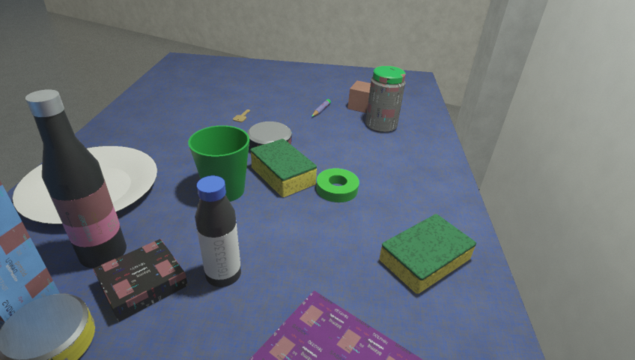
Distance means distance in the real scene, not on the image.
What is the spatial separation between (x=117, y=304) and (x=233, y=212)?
165mm

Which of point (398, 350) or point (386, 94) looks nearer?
point (398, 350)

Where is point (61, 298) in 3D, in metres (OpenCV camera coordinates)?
(-0.287, 0.132, 0.446)

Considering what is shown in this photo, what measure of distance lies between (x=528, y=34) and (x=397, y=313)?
5.134 ft

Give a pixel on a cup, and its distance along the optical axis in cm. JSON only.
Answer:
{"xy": [222, 163], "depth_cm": 58.8}

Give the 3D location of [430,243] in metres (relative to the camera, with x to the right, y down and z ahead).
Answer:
(0.155, 0.087, 0.546)

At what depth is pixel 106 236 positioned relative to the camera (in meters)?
0.51

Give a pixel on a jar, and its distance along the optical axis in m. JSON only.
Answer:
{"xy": [385, 98], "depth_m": 0.804}

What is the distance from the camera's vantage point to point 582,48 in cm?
86.1

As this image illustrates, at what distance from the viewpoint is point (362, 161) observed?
76.1cm

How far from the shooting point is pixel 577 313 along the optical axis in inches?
31.49

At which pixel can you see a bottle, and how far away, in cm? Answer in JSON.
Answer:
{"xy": [76, 184], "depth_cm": 45.1}

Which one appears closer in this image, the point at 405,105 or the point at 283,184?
the point at 283,184

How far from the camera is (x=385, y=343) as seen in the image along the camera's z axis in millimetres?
430

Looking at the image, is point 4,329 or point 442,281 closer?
point 4,329

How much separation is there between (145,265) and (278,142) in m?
0.32

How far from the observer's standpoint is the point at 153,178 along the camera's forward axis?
0.65 metres

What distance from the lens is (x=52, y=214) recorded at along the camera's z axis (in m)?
0.59

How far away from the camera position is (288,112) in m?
0.91

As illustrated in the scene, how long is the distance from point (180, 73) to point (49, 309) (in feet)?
2.51
